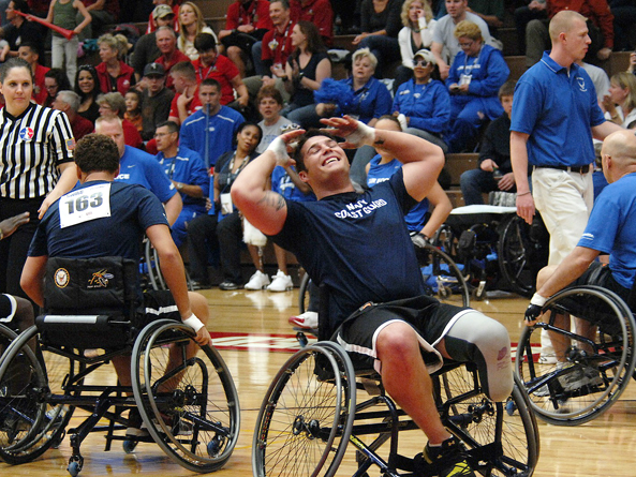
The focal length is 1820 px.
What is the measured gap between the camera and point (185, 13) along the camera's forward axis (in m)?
18.6

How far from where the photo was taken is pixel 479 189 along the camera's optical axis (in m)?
14.3

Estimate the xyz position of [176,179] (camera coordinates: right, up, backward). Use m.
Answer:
(-1.25, 0.52, -16.05)

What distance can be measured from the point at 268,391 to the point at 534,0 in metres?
12.0

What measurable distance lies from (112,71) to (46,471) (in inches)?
545

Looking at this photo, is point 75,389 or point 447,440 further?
point 75,389

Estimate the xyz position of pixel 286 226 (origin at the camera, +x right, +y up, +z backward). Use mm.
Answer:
(-98, 37, -5772)

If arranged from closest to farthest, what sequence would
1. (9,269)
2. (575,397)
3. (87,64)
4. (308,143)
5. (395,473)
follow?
(395,473) < (308,143) < (575,397) < (9,269) < (87,64)

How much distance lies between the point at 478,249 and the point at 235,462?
7015 mm

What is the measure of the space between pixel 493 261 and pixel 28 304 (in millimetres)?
6881

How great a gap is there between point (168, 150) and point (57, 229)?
9982 millimetres

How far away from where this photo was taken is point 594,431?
697 cm

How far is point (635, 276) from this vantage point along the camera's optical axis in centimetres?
717

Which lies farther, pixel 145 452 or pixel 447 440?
pixel 145 452

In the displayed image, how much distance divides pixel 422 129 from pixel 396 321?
10132mm

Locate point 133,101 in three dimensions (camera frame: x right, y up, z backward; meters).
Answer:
(-1.87, 1.39, -18.53)

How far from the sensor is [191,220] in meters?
16.1

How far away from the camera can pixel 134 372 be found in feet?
19.3

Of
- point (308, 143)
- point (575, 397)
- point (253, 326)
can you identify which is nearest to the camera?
point (308, 143)

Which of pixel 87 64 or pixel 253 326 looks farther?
pixel 87 64

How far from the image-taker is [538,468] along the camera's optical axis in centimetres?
603

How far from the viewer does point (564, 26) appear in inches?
345

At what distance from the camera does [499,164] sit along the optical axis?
1430cm
